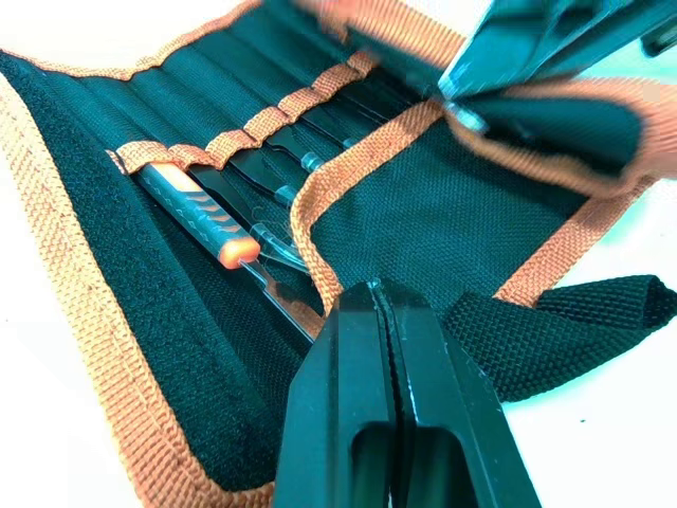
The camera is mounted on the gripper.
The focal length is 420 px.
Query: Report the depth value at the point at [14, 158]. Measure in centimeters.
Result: Roughly 10.3 cm.
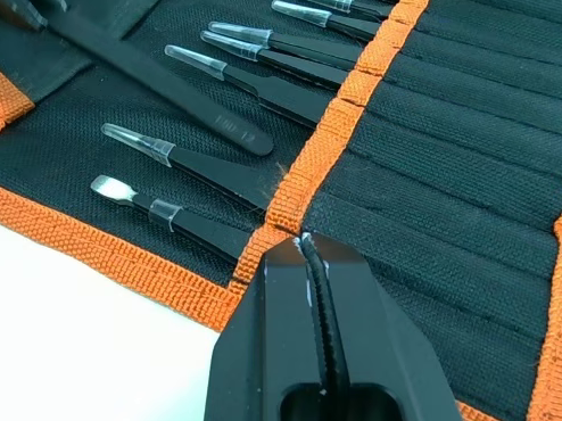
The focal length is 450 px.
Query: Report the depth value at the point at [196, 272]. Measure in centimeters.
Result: Roughly 10.6 cm.
